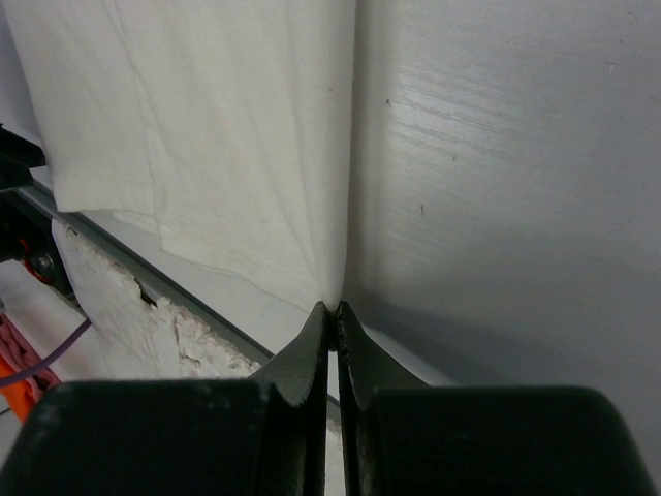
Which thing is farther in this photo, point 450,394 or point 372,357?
point 372,357

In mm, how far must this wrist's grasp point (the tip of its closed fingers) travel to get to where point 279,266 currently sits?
28

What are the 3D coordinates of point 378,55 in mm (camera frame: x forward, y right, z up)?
(105, 10, 52)

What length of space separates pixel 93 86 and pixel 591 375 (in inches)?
9.29

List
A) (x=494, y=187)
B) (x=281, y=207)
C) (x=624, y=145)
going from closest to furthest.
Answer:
(x=624, y=145)
(x=494, y=187)
(x=281, y=207)

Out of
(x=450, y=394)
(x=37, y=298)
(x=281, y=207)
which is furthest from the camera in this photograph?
(x=37, y=298)

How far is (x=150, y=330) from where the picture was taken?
0.269 meters

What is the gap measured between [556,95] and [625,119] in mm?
14

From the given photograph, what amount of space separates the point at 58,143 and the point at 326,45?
0.199 meters

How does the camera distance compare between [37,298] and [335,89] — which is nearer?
[335,89]

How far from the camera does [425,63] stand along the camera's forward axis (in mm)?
98

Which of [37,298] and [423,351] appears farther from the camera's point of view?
[37,298]

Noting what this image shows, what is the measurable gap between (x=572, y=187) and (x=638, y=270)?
23 millimetres

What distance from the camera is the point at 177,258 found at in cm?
22.6

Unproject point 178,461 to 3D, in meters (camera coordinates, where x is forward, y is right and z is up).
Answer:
(0.030, -0.012, -0.016)

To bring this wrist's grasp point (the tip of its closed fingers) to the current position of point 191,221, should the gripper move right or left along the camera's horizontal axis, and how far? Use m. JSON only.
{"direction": "left", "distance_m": 0.065}

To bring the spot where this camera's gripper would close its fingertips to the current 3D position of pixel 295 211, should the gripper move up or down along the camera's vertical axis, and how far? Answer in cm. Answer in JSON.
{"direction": "up", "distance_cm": 3.3}

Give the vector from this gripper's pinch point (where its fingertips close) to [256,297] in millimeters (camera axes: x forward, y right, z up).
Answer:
(40, -37, -2)

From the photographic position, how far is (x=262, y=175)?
145 millimetres

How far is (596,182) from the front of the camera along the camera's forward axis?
8.6cm

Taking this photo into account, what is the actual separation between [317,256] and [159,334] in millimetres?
175

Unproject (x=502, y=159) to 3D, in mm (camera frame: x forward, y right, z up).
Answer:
(96, 39, 23)

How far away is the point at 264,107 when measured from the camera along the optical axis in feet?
0.433

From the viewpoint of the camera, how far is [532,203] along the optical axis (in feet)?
0.314

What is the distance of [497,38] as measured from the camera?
0.284 ft

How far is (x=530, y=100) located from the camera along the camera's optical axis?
87 mm

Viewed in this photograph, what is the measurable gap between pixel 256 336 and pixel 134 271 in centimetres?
11.9
